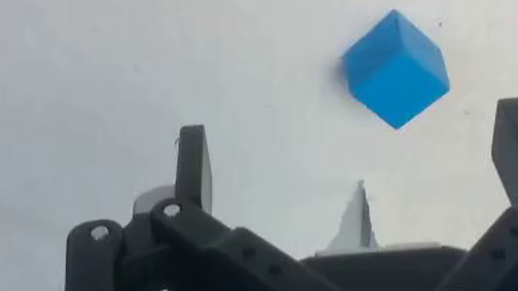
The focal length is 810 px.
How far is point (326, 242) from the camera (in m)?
0.737
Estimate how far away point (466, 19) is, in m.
0.572
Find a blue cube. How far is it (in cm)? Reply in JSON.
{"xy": [396, 67], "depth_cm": 53.9}
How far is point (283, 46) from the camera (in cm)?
58.7
